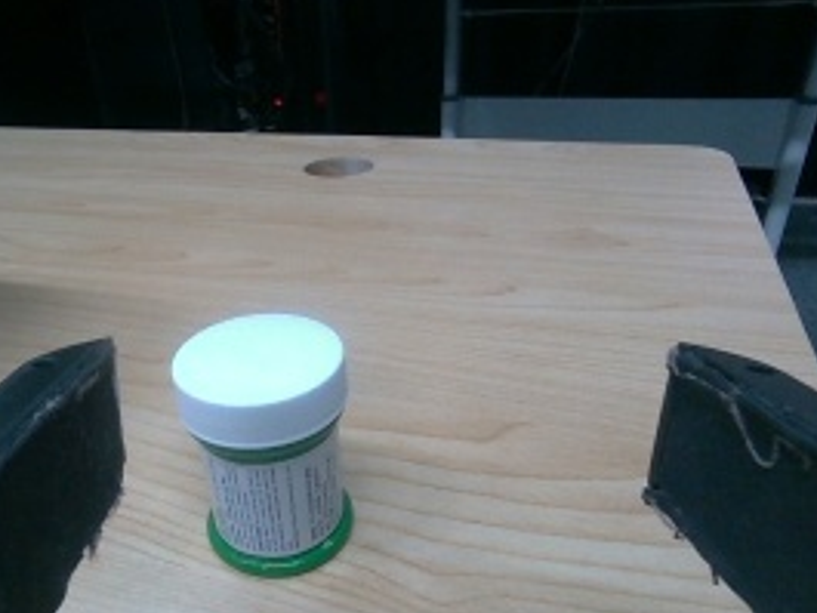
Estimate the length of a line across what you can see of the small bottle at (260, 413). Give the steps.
Physical size: about 6.5 cm
Opposite edges: (258, 315), (265, 574)
Size in pixels = sqrt((265 - 258)^2 + (574 - 315)^2) = 259 px
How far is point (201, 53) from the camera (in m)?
1.96
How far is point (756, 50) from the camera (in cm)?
171.9
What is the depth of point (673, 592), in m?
0.16
